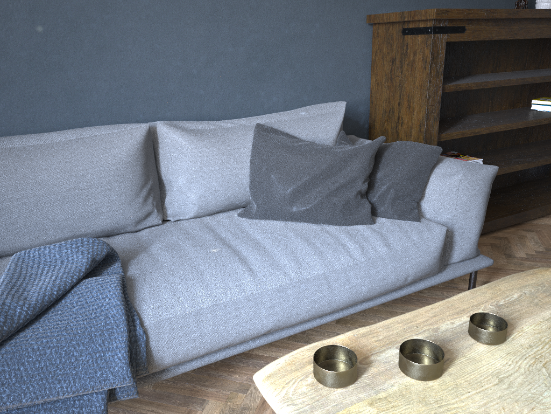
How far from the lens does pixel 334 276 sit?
152 cm

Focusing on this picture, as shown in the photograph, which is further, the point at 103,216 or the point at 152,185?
the point at 152,185

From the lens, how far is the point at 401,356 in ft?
2.53

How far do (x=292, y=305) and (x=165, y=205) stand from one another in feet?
2.38

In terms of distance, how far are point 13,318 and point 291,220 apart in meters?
0.94

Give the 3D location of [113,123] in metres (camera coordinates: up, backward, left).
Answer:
(0.37, -1.95, 0.66)

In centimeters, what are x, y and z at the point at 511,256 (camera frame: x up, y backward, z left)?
(-21, -243, -120)

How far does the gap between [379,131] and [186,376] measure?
1.56m

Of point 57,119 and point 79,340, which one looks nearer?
point 79,340

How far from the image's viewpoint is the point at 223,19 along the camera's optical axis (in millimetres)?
2045

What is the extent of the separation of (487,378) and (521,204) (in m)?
2.45

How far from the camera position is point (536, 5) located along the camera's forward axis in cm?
268

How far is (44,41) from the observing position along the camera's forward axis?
5.75ft

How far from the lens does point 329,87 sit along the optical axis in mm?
2398

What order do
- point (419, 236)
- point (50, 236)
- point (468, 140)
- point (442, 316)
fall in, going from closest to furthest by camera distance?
point (442, 316)
point (50, 236)
point (419, 236)
point (468, 140)

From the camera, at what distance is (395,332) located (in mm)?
883

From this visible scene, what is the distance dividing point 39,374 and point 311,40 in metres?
1.82

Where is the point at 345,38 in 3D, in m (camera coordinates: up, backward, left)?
(0.87, -2.36, -0.34)

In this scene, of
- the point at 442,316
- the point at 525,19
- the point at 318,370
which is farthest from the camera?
the point at 525,19

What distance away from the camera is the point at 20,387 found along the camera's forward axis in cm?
107

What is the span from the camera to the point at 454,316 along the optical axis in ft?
3.04

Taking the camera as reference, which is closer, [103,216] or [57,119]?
[103,216]

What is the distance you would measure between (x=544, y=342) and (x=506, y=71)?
8.30ft
